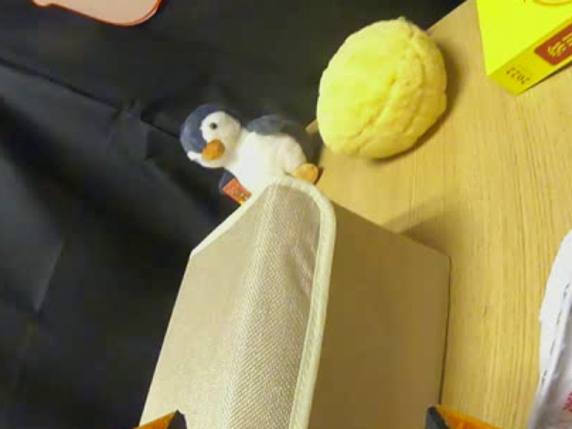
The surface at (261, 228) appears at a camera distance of 29.5 cm.
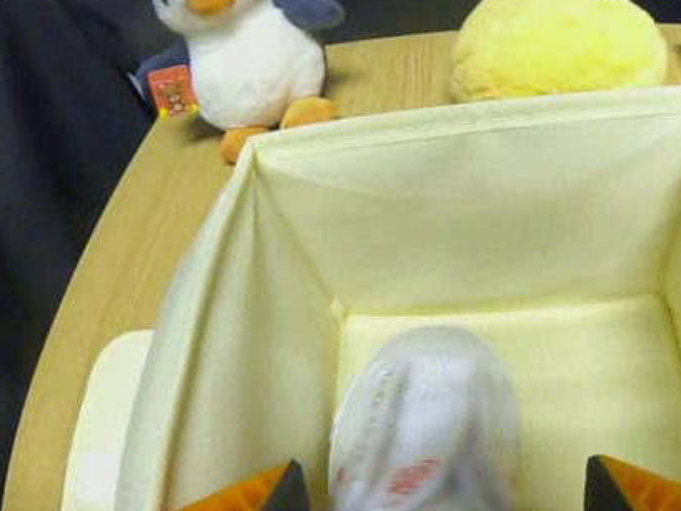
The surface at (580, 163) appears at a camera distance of 20.4 cm.
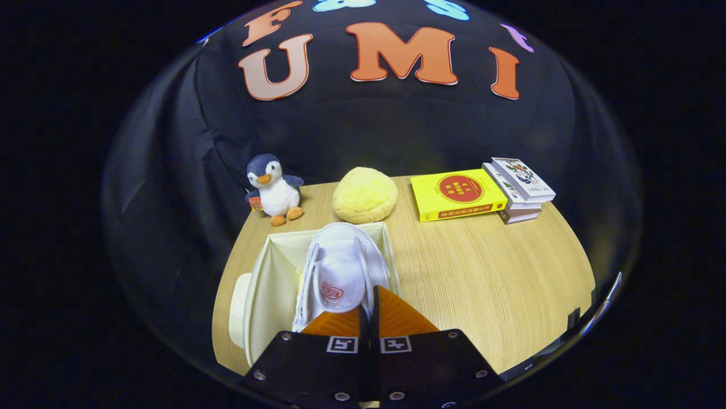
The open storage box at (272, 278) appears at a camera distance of 25.9 cm.
